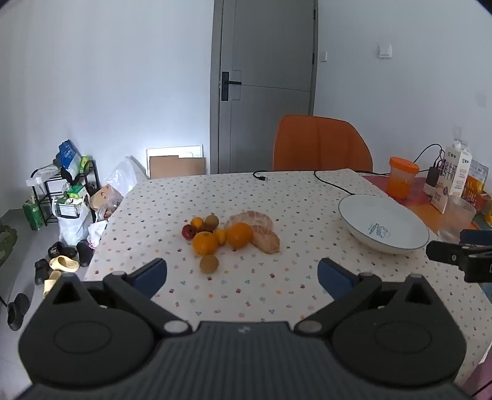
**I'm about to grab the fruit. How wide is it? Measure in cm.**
About 4.5 cm.

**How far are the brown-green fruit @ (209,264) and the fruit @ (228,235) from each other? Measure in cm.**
About 6.2 cm.

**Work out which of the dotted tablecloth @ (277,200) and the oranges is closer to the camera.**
The oranges.

